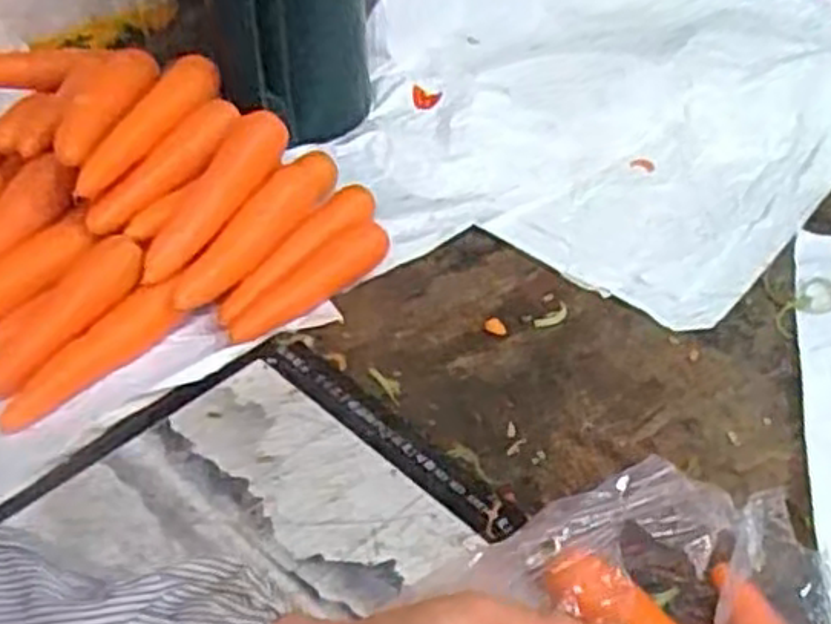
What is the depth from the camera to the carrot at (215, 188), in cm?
73.0
